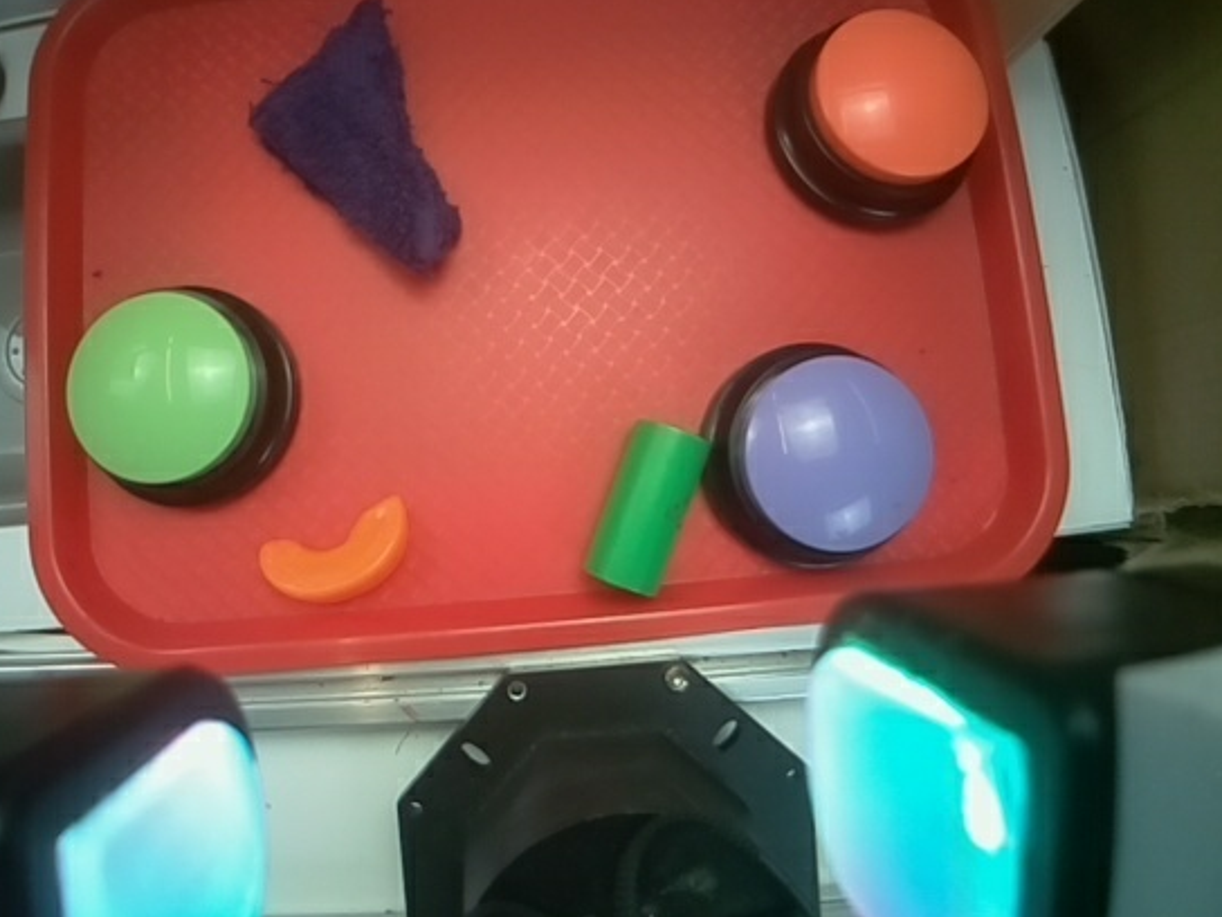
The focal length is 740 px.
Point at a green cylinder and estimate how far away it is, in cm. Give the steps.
Position in the image: (645, 506)
Opposite edges: (617, 587), (677, 427)
Apparent size = √((677 - 617)² + (587 - 427)²) = 171 px
True size ≈ 6.2 cm
Distance = focal length × true size / apparent size = 740 × 6.2 / 171 = 26.8 cm
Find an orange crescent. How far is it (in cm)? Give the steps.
Position in the image: (335, 556)
Opposite edges: (270, 584), (407, 534)
Apparent size = √((407 - 270)² + (584 - 534)²) = 146 px
True size ≈ 5.6 cm
Distance = focal length × true size / apparent size = 740 × 5.6 / 146 = 28.4 cm
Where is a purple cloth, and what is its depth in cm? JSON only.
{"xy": [365, 133], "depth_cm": 29.6}
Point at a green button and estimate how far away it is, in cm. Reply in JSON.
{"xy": [165, 389], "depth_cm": 26.3}
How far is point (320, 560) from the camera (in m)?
0.28
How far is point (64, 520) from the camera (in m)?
0.28
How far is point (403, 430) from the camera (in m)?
0.30
